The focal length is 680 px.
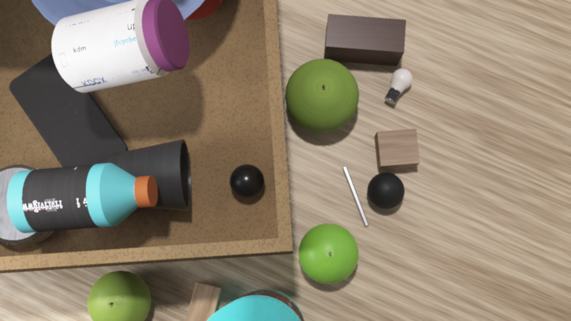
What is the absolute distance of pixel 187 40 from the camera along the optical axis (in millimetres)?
647

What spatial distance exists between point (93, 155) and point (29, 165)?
0.075 metres

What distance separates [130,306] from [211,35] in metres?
0.315

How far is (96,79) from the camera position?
0.625 meters

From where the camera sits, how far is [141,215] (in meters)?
0.748

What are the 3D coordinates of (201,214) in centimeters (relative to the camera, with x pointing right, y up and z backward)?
(-9.3, -6.0, -74.8)

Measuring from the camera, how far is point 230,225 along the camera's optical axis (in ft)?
2.446

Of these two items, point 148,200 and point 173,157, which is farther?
point 173,157

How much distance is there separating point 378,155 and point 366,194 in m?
0.046

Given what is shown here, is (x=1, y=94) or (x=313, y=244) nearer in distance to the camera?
(x=313, y=244)

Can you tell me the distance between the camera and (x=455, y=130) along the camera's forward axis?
0.762 m

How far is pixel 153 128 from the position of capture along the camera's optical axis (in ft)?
2.503

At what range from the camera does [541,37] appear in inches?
30.58

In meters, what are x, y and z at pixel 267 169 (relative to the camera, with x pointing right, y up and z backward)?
(-0.020, -0.010, -0.754)

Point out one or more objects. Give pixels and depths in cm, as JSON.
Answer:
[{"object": "ball", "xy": [385, 190], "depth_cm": 71.3}, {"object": "block", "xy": [204, 302], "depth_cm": 71.5}, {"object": "bottle", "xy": [76, 197], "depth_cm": 63.1}]

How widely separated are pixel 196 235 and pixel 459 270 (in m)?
0.290

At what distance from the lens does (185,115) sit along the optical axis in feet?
2.509
